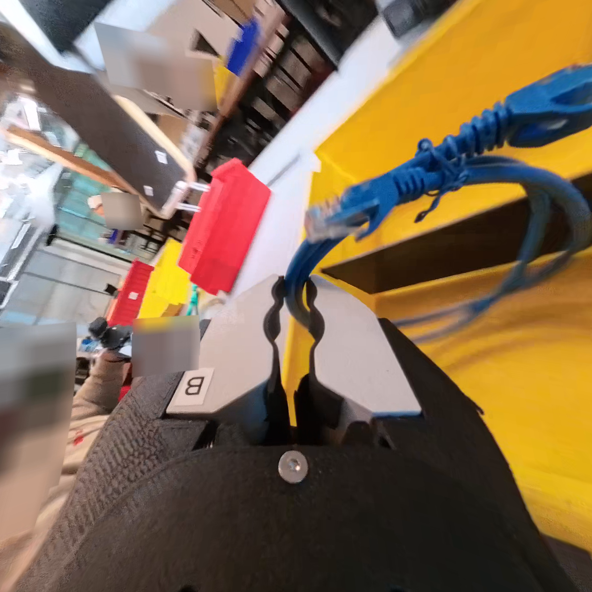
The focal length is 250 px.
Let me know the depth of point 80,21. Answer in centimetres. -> 33.1 centimetres.
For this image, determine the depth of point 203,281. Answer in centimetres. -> 56.0 centimetres.
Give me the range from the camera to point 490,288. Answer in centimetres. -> 18.3 centimetres.
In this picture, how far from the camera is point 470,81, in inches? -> 7.7 inches.
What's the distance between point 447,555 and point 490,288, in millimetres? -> 193 millimetres.
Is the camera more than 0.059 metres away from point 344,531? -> No.
